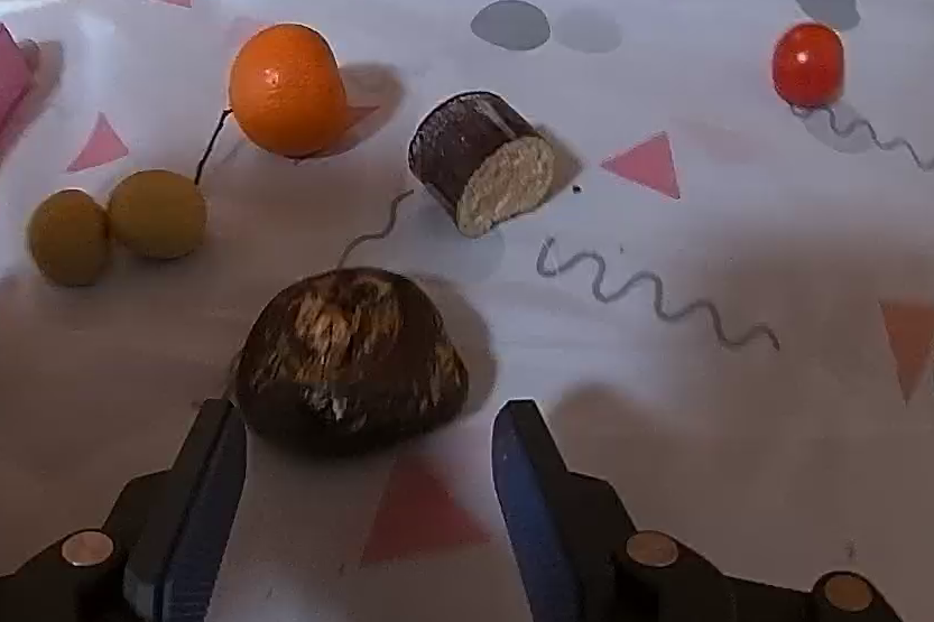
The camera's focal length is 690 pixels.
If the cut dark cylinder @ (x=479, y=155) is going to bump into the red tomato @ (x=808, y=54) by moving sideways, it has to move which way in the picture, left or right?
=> right
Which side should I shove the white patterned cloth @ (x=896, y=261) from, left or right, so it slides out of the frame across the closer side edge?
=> left
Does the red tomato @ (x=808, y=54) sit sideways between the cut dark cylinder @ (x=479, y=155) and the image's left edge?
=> no
